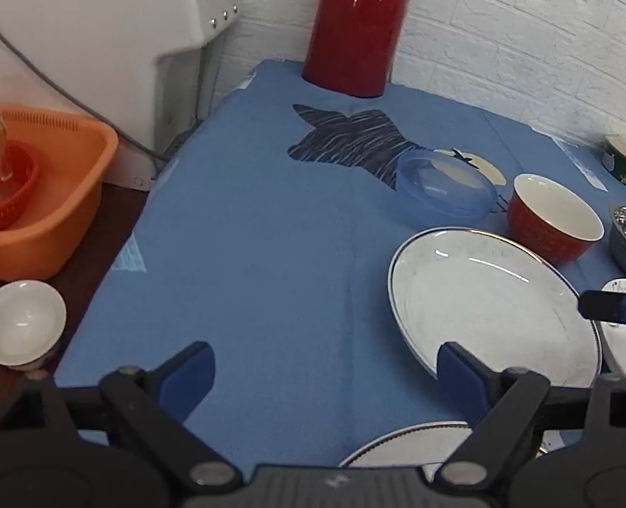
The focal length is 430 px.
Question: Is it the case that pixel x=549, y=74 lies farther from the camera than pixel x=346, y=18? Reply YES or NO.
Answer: YES

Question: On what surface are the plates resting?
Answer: A blue cloth

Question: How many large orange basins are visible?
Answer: There is one large orange basin.

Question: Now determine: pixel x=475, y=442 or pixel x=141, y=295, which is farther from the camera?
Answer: pixel x=141, y=295

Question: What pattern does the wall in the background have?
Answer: A white brick pattern

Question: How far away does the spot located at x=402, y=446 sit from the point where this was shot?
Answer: 19.0 cm

